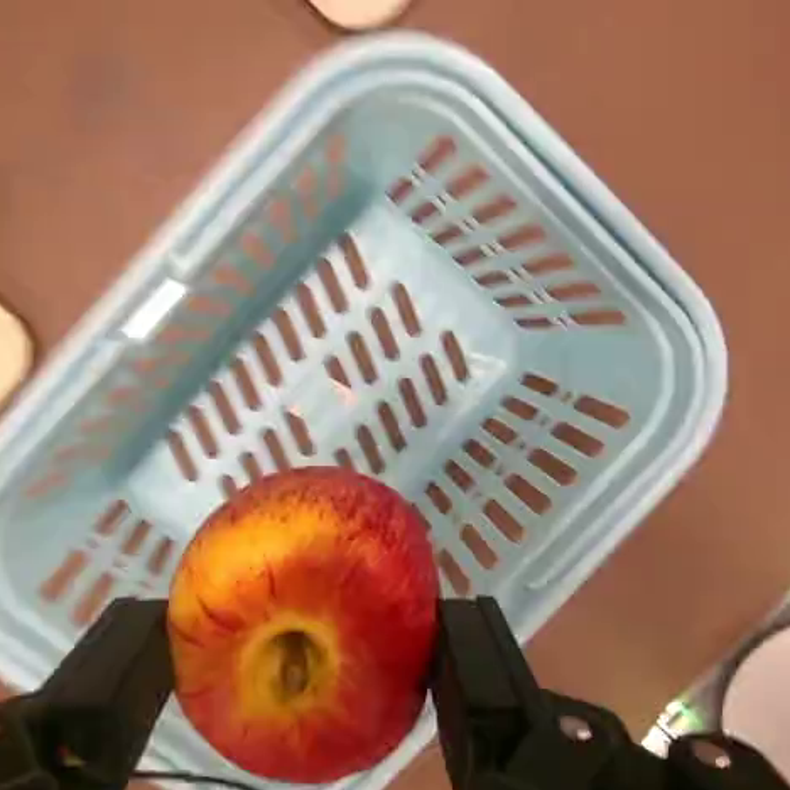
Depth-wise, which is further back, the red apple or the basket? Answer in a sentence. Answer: In this photo, of the red apple and the basket, the more distant one is the basket.
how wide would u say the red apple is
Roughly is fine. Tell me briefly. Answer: The width of the red apple is 5 centimetres.
